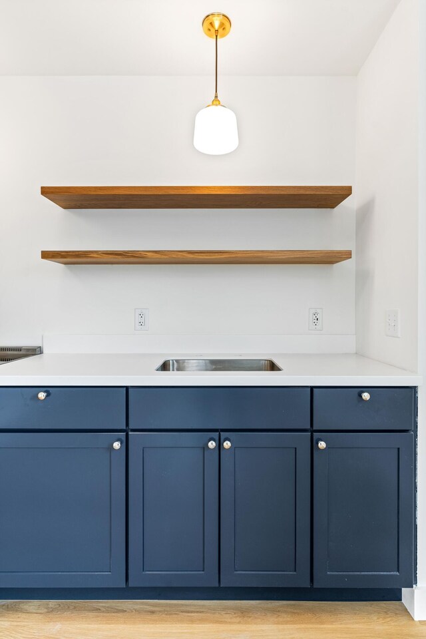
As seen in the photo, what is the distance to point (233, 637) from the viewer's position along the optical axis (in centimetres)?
134

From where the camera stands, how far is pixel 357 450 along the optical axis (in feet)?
4.66

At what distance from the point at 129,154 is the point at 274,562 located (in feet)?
6.47

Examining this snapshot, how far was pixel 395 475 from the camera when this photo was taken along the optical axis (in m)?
1.42

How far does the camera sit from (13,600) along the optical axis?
153 centimetres

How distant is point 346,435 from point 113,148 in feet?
5.81

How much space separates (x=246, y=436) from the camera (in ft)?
4.66

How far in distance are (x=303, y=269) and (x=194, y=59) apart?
3.77ft

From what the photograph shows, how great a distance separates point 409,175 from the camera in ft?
4.85

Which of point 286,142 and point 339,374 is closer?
point 339,374

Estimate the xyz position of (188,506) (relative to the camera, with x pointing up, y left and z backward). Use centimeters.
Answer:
(-68, 9, -142)

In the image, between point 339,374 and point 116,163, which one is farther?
point 116,163

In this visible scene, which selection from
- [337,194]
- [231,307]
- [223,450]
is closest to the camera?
[223,450]

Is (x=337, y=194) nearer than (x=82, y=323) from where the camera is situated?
Yes

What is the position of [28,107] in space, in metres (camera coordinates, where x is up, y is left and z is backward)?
(1.11, 0.96, -2.04)

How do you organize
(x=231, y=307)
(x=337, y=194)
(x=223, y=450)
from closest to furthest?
(x=223, y=450), (x=337, y=194), (x=231, y=307)

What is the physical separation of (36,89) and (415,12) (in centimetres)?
177

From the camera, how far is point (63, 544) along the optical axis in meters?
1.43

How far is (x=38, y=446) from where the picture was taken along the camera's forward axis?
1431 millimetres

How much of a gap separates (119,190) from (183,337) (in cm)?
78

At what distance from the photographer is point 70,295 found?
6.79ft

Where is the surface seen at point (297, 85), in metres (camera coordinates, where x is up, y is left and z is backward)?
(1.22, -0.44, -2.04)

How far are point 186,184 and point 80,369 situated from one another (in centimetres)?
109
